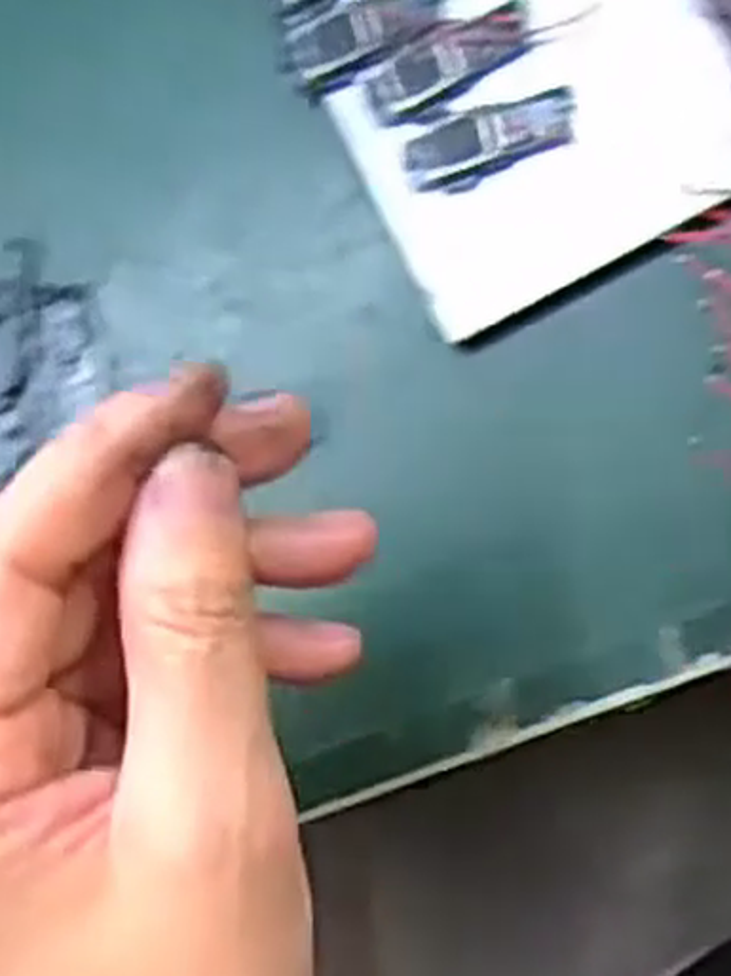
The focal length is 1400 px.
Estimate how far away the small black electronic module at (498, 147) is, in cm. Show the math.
Opposite edges: (405, 173), (573, 97)
Physical span: about 4.0 cm
Apparent span = sqrt((573 - 405)^2 + (173 - 97)^2) = 184 px
Depth = focal length * physical span / apparent span = 1400 * 4.0 / 184 = 30.4 cm
